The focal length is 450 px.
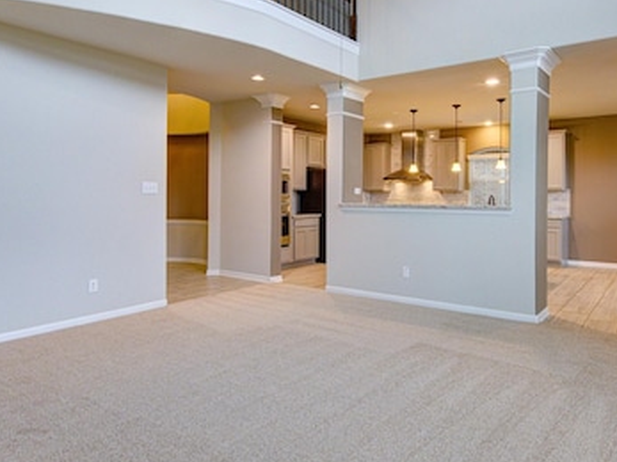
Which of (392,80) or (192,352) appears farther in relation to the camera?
(392,80)

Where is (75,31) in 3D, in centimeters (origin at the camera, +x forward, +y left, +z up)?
(398, 191, 171)

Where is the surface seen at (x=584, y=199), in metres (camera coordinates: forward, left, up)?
(7.24, -4.94, 0.55)

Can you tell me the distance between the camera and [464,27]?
14.1ft

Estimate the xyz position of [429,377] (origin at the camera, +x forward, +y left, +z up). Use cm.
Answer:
(295, -83, -96)

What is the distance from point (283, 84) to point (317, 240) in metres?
3.47

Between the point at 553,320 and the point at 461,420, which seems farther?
the point at 553,320

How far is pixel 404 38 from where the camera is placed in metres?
4.80

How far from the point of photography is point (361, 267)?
17.7 ft

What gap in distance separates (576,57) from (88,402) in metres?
4.93

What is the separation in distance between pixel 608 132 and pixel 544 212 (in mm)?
4144

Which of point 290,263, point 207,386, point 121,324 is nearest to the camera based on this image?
point 207,386

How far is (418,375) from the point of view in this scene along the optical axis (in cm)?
299

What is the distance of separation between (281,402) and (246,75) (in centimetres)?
377

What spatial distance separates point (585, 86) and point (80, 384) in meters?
5.99

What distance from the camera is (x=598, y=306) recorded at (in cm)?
459

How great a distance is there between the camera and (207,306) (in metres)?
5.12

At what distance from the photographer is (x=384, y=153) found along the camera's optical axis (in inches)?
368

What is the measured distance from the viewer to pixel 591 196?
23.5ft

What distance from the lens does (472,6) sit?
4.21 m

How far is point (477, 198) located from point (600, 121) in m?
2.50

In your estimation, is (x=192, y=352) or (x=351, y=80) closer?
(x=192, y=352)

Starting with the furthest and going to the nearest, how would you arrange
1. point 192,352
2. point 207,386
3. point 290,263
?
1. point 290,263
2. point 192,352
3. point 207,386
